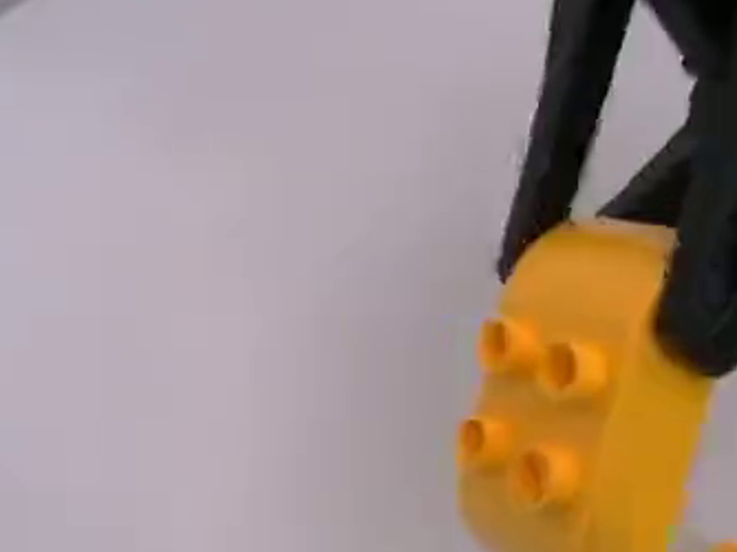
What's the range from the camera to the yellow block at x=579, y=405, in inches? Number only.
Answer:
4.6
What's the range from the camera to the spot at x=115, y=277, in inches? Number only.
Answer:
13.3
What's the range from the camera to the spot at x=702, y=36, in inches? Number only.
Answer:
6.1
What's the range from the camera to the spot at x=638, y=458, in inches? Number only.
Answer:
4.5
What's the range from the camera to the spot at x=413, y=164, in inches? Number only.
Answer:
14.6
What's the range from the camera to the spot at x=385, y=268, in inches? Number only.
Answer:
13.3
